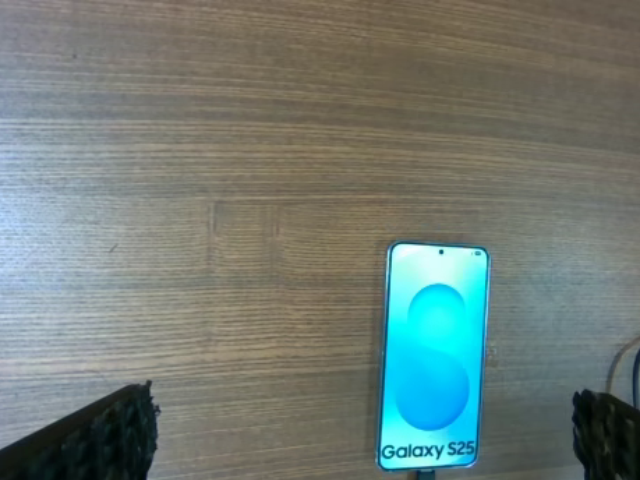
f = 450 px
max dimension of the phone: 14.4 centimeters
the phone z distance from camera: 29.3 centimeters
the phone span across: 6.8 centimeters
